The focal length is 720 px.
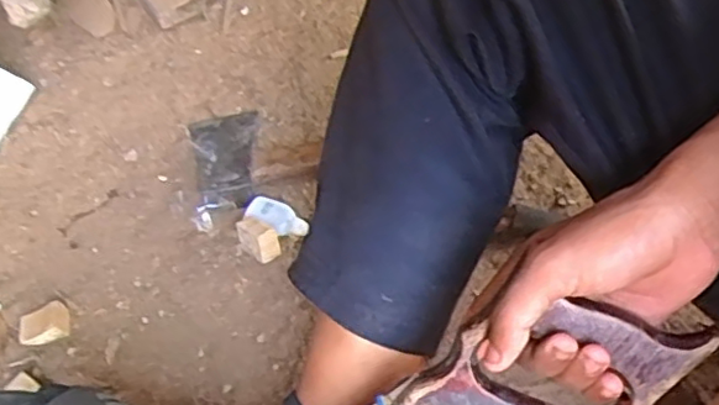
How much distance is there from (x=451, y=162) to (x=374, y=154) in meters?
0.046

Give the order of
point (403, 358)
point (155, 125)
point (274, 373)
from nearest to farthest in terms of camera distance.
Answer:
1. point (403, 358)
2. point (274, 373)
3. point (155, 125)

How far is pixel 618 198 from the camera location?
1.079 ft

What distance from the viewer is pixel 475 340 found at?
351 mm

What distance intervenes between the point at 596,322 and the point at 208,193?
0.446m

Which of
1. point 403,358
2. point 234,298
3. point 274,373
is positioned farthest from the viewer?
point 234,298

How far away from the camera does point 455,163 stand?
427 mm

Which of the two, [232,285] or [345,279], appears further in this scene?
[232,285]

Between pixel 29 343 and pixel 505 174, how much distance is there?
46.0 centimetres

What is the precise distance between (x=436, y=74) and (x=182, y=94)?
0.447m

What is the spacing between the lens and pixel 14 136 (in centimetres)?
74.9

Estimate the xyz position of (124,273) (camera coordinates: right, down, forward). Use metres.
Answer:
(-0.225, 0.068, 0.685)

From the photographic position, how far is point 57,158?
73.8cm

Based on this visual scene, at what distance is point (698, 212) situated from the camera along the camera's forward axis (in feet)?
1.043

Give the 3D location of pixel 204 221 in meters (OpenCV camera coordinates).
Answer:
(-0.153, 0.019, 0.708)

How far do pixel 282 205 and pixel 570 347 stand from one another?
41.3cm

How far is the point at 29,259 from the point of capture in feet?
2.272

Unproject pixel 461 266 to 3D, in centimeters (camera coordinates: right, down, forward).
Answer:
(6.2, 3.9, 43.6)

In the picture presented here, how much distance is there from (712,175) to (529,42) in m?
0.117

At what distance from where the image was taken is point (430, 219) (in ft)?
1.396

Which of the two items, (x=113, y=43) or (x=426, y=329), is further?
(x=113, y=43)

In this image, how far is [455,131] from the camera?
425 millimetres

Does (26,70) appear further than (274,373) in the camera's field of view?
Yes
